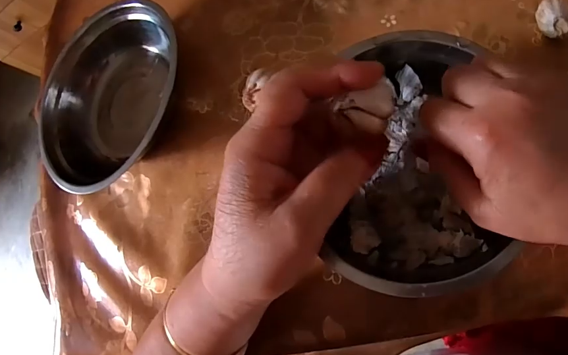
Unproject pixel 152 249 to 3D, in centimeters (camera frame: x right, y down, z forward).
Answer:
(-12.3, 6.1, 35.7)

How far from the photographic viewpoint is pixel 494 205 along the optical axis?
0.593 feet

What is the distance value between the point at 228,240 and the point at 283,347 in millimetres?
151

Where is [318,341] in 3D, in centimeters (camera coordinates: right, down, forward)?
(2.3, 12.4, 29.2)

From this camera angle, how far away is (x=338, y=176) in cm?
18.2

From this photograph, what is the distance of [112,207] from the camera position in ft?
1.25

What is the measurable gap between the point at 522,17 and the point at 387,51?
0.402 feet

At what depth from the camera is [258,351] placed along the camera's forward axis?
30.9 cm

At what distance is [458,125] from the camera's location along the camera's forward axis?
0.594 feet

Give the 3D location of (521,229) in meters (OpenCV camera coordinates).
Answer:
(0.117, 0.024, 0.177)

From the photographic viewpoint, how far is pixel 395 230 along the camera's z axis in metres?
0.25

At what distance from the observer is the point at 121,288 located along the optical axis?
36.2 cm

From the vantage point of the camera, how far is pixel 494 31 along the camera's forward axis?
0.919 ft

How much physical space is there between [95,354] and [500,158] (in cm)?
41.6

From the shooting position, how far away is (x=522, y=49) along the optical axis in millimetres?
271
